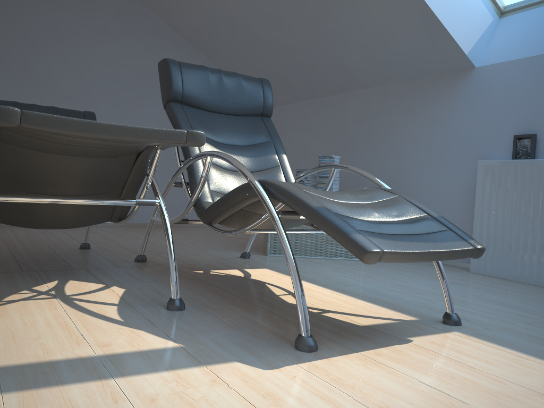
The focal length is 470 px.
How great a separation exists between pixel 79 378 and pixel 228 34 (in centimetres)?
413

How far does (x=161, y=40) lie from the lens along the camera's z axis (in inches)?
202

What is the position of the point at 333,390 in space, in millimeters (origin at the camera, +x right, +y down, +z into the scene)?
(161, 486, 1226)

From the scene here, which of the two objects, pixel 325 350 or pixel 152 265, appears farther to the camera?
pixel 152 265

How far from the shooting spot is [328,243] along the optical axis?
3.57m

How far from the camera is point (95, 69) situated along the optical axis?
4.78 meters

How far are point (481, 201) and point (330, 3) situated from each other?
1852 mm

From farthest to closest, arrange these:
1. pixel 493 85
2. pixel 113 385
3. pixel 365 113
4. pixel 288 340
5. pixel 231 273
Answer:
pixel 365 113, pixel 493 85, pixel 231 273, pixel 288 340, pixel 113 385

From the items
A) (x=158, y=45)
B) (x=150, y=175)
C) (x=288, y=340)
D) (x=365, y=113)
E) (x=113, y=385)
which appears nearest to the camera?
(x=113, y=385)

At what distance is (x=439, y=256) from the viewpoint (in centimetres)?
162

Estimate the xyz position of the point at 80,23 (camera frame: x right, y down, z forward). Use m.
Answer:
(-1.90, -1.79, 4.67)

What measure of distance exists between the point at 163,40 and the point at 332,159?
2.63m

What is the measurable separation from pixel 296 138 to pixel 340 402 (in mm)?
4387

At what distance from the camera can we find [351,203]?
188cm

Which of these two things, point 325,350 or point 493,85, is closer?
point 325,350

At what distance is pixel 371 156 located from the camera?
4.37m

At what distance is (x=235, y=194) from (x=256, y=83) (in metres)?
1.29

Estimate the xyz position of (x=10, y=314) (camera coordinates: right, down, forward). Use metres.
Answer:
(-0.95, 0.40, 1.71)

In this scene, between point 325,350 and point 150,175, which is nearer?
point 325,350

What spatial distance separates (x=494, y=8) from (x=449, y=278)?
2115 millimetres

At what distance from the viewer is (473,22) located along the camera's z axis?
136 inches

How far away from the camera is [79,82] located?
4.70 meters

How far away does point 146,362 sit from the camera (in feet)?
4.40
